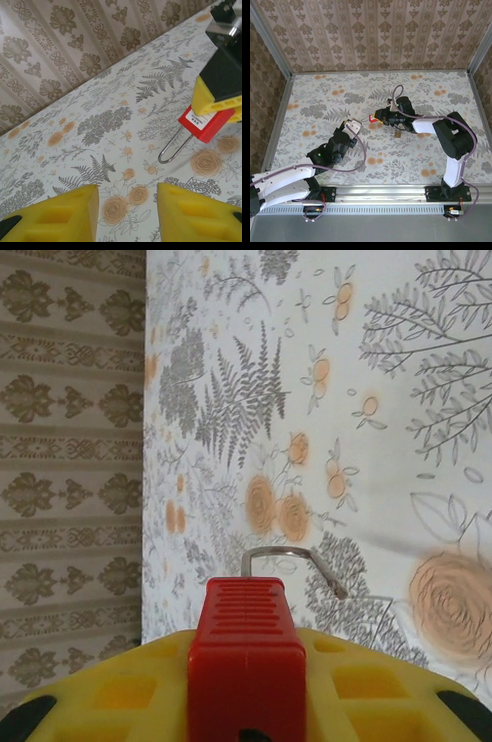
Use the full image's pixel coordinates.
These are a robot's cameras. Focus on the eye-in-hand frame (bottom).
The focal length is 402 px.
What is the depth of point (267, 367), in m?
0.257
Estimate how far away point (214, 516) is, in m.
0.341
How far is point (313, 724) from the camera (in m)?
0.063
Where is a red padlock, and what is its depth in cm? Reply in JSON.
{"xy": [247, 634], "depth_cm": 7.3}
